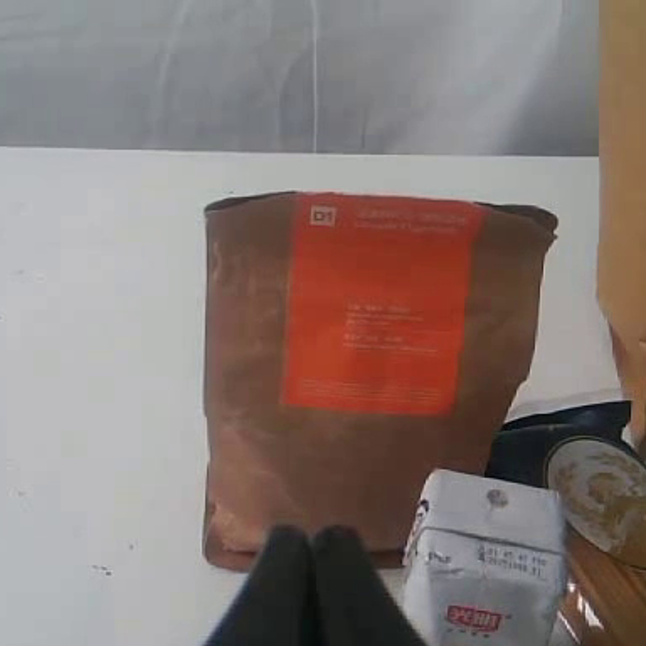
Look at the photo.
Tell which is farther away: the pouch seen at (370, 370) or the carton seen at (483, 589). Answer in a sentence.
Of the pair the pouch seen at (370, 370) and the carton seen at (483, 589), the one farther out is the pouch.
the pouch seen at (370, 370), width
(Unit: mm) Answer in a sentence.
A gripper closing on the pouch seen at (370, 370) needs an opening of about 118 millimeters.
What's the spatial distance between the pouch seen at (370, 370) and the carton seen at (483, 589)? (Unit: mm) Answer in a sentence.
As the crow flies, the pouch seen at (370, 370) to the carton seen at (483, 589) is 91 millimeters.
